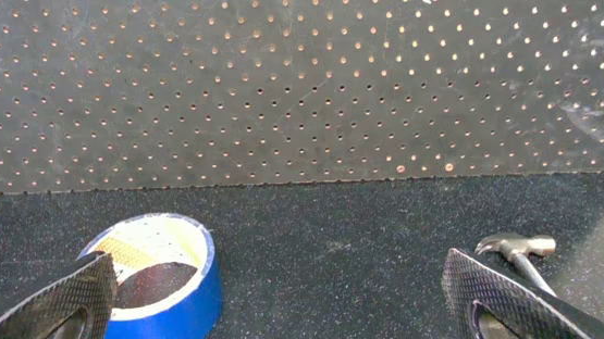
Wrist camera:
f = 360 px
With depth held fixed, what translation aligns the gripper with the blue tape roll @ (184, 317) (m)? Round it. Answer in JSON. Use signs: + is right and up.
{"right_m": -0.06, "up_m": -0.12}

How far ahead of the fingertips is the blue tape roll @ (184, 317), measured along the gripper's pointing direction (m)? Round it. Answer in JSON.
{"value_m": 0.06}

